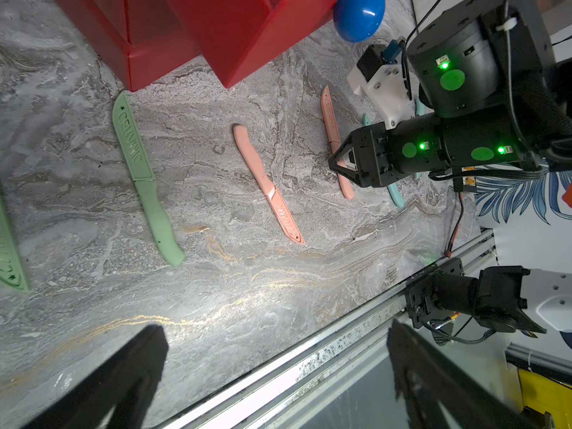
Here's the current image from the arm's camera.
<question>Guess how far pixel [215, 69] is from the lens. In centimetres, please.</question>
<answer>Approx. 12.2 centimeters.</answer>
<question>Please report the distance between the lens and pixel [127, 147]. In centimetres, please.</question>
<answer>Approx. 22.9 centimeters.</answer>
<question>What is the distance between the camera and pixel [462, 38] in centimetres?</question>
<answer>Approx. 17.5 centimeters.</answer>
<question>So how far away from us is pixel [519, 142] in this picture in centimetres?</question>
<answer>Approx. 19.8 centimeters.</answer>
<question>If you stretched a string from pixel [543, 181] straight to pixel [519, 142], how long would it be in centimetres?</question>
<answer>Approx. 55.0 centimeters.</answer>
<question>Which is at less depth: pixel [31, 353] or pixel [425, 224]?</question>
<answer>Pixel [31, 353].</answer>
